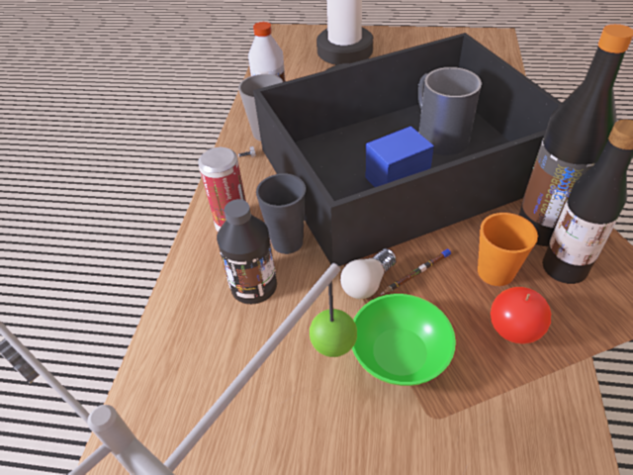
(1) Which lies at a shorter distance from the camera: point 14,161 or point 109,460? Reply in plain English.
Solution: The nearer one is point 109,460.
(2) How much distance separates the camera from the bowl at 403,339? Reply in plain English.
Solution: It's 66.0 cm away.
(3) What depth does the camera see point 588,166 at? Reply in plain English.
Solution: It's roughly 64.8 cm from the lens.
(4) How far is the bottle at 591,210 away from the can at 221,180? Reply in plain English.
Solution: Approximately 46.0 cm.
(5) Which one is closer to the lens, the bottle at 591,210 or the can at 221,180, in this image? Reply in plain English.
Solution: It's the bottle.
